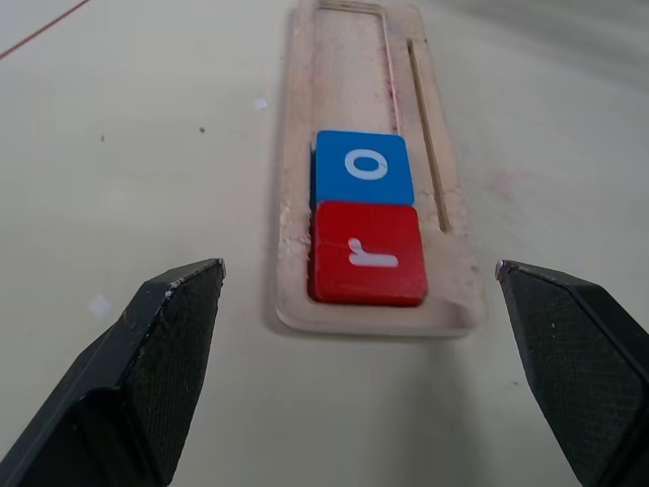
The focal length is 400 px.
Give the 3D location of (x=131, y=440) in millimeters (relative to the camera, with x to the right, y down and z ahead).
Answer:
(-30, 30, 60)

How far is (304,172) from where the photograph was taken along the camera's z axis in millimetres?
129

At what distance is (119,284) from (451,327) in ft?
0.298

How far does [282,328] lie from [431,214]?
2.44 inches

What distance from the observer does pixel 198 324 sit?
85mm

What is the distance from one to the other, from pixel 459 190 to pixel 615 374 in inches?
3.39

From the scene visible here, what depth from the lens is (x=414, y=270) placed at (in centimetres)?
10.9

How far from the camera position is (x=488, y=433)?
0.323ft

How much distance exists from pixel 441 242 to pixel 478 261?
13 mm

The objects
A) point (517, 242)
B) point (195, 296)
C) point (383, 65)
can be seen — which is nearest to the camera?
point (195, 296)

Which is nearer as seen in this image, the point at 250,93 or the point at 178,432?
the point at 178,432

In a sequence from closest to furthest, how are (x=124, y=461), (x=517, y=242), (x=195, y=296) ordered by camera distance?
(x=124, y=461), (x=195, y=296), (x=517, y=242)

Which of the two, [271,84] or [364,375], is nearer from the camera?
[364,375]

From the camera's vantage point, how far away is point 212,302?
0.322 ft

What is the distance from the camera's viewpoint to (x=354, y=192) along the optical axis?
0.120 meters

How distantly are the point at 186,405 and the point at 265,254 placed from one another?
0.050m

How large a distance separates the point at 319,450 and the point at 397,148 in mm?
92

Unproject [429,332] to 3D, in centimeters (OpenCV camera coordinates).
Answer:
(2.9, 2.4, 11.0)

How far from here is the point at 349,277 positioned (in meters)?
0.106

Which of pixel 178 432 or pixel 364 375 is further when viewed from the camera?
pixel 364 375

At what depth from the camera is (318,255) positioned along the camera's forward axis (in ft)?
0.356

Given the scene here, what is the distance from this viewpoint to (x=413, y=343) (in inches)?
4.28

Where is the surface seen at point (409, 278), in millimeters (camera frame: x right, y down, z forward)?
(23, 9, 108)
